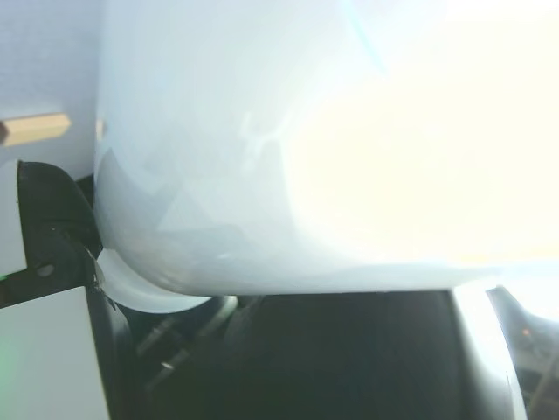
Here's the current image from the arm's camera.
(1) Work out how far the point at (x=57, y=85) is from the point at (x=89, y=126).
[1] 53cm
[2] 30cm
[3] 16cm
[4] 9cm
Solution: [4] 9cm
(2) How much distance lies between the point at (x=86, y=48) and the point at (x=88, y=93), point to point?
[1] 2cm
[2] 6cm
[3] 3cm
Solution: [2] 6cm
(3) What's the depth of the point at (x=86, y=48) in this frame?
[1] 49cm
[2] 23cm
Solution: [2] 23cm
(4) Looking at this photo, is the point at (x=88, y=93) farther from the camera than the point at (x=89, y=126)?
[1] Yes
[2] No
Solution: [2] No
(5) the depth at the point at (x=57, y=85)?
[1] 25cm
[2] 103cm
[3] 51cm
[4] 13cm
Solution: [1] 25cm
